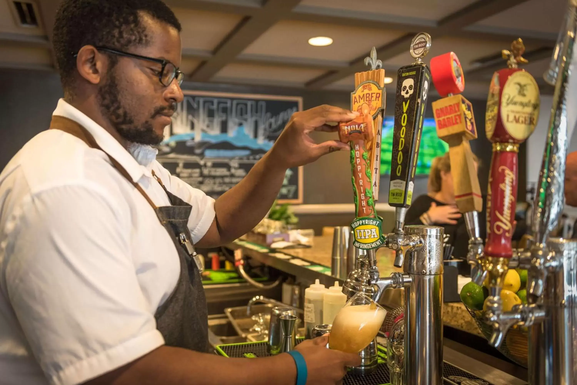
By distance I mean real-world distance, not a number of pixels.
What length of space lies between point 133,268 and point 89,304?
0.32 feet

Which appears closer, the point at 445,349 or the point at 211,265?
the point at 445,349

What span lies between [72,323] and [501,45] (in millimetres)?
4429

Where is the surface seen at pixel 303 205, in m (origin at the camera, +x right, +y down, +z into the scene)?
(0.18, 0.16, 5.99)

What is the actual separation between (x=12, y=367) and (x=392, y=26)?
11.3 feet

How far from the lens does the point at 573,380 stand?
74cm

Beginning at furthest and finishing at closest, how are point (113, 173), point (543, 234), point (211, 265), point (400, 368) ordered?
1. point (211, 265)
2. point (400, 368)
3. point (113, 173)
4. point (543, 234)

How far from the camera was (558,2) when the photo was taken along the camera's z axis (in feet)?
10.9

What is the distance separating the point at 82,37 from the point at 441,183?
3.31m

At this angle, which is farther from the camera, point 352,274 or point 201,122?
point 201,122

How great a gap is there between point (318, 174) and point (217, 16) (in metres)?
2.95

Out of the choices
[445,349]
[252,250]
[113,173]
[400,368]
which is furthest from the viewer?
[252,250]

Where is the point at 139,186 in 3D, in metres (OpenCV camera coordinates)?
(-0.29, -0.01, 0.94)

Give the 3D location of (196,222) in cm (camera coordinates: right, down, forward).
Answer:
(-26, 8, 136)

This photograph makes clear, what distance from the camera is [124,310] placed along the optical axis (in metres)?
0.70

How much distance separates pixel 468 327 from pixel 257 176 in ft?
2.38

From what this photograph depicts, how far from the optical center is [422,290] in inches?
35.8

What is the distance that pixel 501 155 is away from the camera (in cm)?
70

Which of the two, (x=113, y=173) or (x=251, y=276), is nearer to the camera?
(x=113, y=173)

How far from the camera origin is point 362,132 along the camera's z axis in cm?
88

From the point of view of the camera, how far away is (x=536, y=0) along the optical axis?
3.28m

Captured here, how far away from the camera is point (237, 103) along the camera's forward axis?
18.8 feet

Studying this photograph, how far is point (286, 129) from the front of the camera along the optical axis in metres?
1.17
